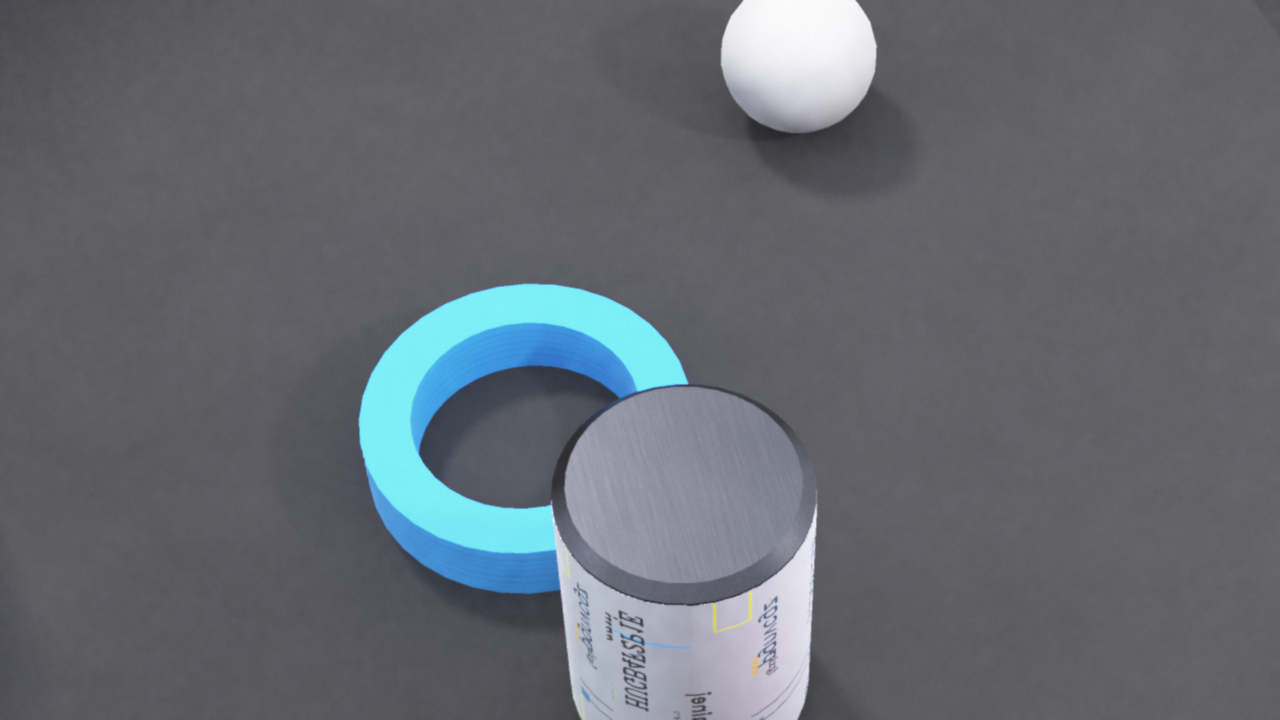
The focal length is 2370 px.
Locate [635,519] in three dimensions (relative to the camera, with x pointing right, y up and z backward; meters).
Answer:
(-0.001, -0.044, -0.649)

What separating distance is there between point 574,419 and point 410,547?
0.247 feet

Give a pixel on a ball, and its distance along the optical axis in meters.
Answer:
(798, 61), 0.841 meters

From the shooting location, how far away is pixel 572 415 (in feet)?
2.649

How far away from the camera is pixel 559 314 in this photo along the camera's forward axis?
80.4 cm

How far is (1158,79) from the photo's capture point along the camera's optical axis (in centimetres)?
89.4

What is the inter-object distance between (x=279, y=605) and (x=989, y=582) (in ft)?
0.751

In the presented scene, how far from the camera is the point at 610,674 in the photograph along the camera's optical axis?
681 mm

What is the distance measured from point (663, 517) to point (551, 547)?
0.343 ft

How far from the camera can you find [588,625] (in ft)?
2.196

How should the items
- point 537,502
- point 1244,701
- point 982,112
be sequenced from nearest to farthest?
point 1244,701, point 537,502, point 982,112

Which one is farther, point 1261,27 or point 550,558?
point 1261,27

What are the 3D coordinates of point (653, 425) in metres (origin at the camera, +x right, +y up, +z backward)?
(0.004, -0.018, -0.668)

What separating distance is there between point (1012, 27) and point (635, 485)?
0.337 m

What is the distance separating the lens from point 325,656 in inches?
29.64

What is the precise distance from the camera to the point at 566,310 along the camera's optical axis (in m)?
0.805

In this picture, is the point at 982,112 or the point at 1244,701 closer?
the point at 1244,701

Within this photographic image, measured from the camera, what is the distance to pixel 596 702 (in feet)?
2.310
